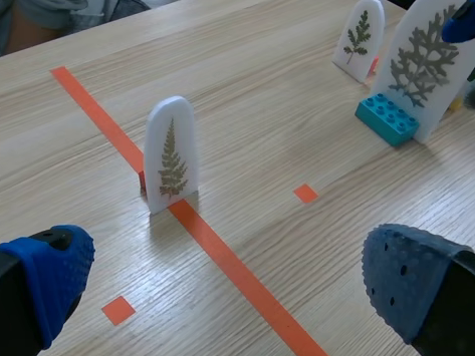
From end to end, how long is the cyan brick? No need to be exact. Spell it out. Three inches
What's the depth of the tall branching-leaf card seen at (x=424, y=60) in this frame? No need to be exact. Spell it out. Sixteen inches
Checking: how far is the small leaf card seen at (x=362, y=37) from my camera right now? No need to be exact. Spell it out. Nineteen inches
Estimate how far the small leaf card seen at (x=362, y=37) lies from the tall branching-leaf card seen at (x=424, y=60) in the physical scene. No need to be exact. Spell it out. Four inches
